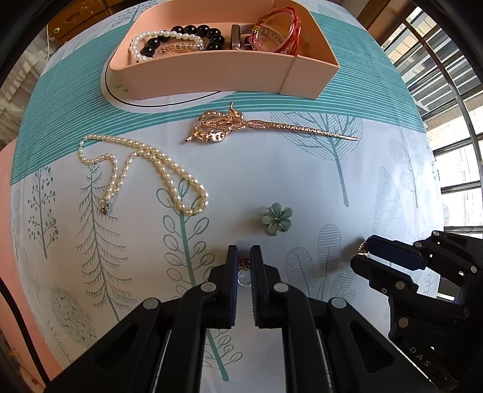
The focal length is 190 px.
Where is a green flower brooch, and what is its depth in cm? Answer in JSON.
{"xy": [276, 218], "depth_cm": 12.3}
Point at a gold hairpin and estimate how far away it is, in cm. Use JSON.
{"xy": [241, 124], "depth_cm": 13.0}
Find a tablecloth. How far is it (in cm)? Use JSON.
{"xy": [302, 181], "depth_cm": 13.7}
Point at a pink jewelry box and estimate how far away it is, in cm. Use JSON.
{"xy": [211, 69], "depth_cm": 10.9}
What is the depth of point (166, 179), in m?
0.13
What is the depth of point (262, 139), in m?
0.14
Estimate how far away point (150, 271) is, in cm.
12.5
